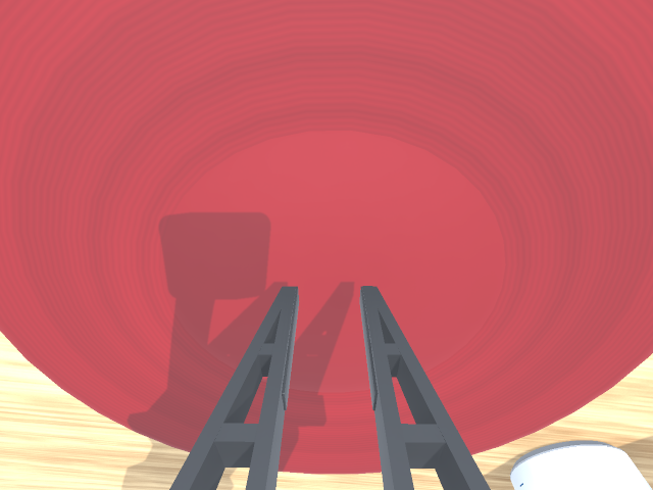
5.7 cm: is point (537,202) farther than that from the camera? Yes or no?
Yes.
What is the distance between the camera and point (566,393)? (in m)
Approximately 0.129 m.
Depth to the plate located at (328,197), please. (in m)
Approximately 0.097 m.
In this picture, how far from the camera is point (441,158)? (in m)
Approximately 0.090 m.
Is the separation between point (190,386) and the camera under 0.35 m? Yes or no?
Yes.
